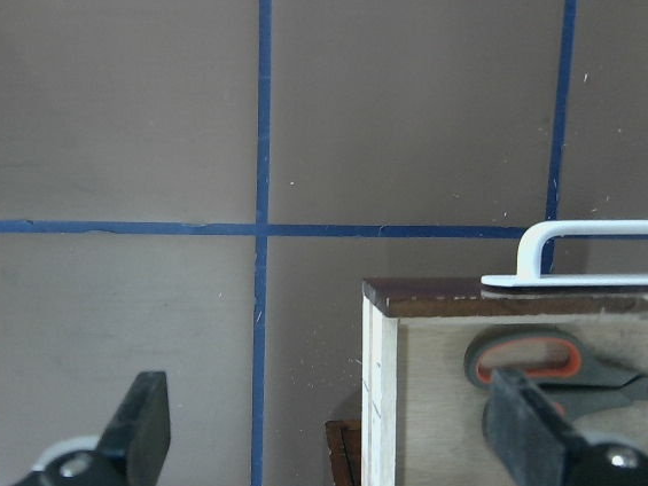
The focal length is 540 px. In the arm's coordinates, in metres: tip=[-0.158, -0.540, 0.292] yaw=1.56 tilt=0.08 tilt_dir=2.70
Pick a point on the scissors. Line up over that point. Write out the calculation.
Scissors: pixel (583, 384)
Where the gripper would land: (300, 246)
Offset right in the picture ≈ 0.167 m
Offset up in the picture ≈ -0.068 m
Picture right, in the arm's axes = (cos(yaw), sin(yaw)) = (cos(1.56), sin(1.56)) = (0.011, 1.000)
Picture up, in the arm's axes = (-sin(yaw), cos(yaw)) = (-1.000, 0.011)
Move = offset right × picture right + offset up × picture up = 0.167 × (0.011, 1.000) + (-0.068) × (-1.000, 0.011) = (0.070, 0.166) m
New position = tip + move = (-0.158, -0.540) + (0.070, 0.166) = (-0.088, -0.374) m
Distance to move = √(0.070² + 0.166²) = 0.180 m
Lined up before moving (within 0.02 m)? 0.180 ≥ 0.02, so no
